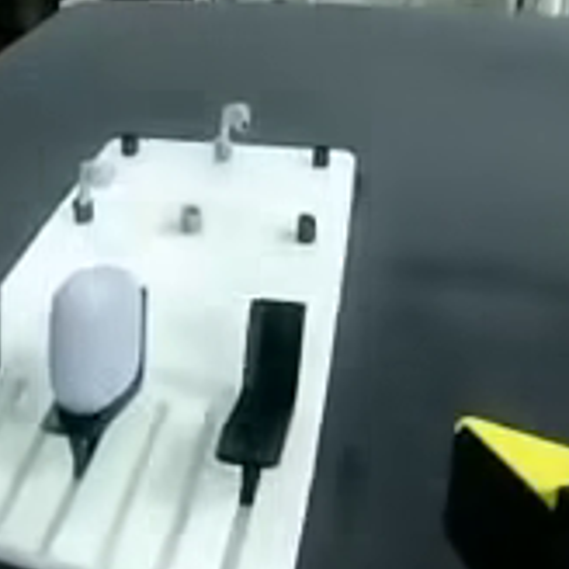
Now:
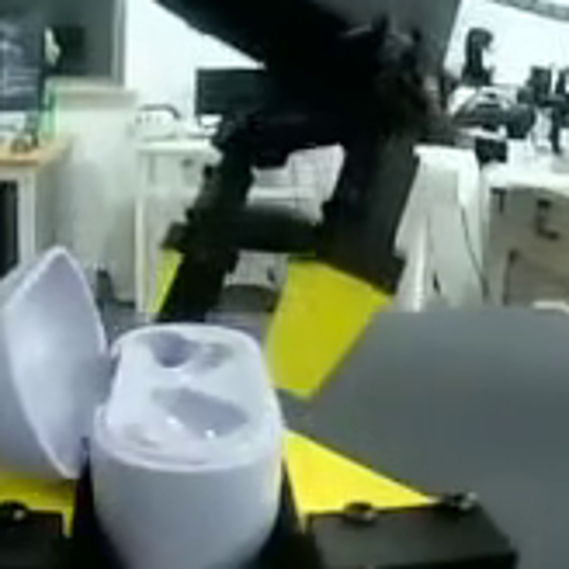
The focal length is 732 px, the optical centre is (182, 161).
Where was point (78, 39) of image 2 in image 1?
out of view
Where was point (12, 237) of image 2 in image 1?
out of view
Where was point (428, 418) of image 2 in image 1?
[495, 86]
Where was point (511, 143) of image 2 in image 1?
out of view
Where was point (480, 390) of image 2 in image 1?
[550, 73]
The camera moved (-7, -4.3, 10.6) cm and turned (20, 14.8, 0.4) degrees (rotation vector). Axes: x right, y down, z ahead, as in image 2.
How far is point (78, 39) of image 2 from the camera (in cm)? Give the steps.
In image 1: out of view, so can't triangulate
Depth ≈ 294.0 cm
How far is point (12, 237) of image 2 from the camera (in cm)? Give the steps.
In image 1: out of view, so can't triangulate
Depth ≈ 225.0 cm
